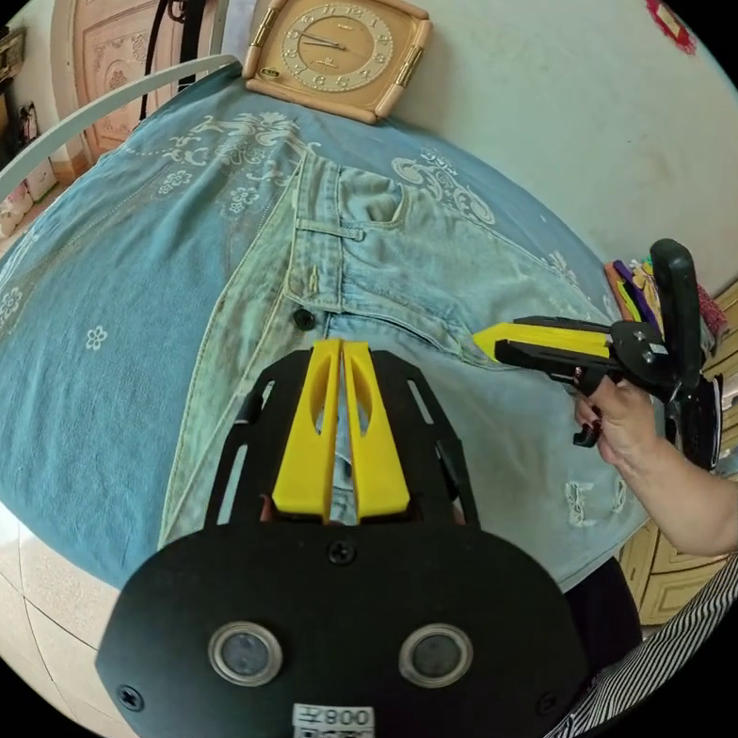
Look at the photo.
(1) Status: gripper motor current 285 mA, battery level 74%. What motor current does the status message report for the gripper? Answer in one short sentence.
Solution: The gripper motor current is 285 mA.
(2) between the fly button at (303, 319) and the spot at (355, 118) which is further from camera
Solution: the spot at (355, 118)
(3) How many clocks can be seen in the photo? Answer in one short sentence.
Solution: There is one clock in the photo.
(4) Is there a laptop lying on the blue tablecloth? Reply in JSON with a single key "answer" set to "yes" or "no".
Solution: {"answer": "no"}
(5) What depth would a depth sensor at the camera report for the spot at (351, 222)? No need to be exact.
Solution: 265 mm
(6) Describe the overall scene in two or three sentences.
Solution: A pair of light blue denim pants is spread out on a surface covered with a patterned blue cloth, with a wooden-framed clock leaning at the back. A black gripper with yellow jaws reaches in from the bottom, and a person's hand holds a similar device on the right. Pale walls, a carved door and some wooden furniture surround the area.
